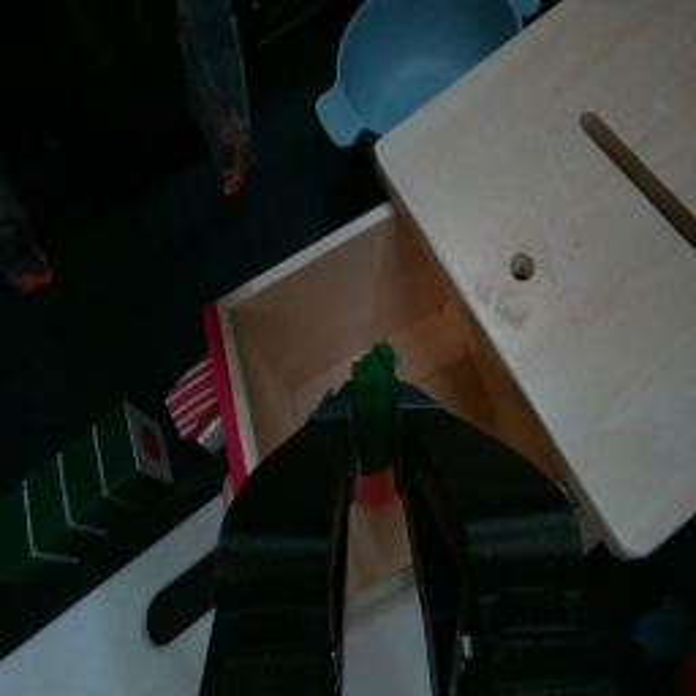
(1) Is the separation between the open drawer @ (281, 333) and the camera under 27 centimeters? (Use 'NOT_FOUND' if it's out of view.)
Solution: yes
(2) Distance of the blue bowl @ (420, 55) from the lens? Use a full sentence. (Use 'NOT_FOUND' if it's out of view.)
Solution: The blue bowl @ (420, 55) is at a depth of 28.5 centimeters.
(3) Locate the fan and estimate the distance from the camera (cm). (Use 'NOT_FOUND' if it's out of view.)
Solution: NOT_FOUND
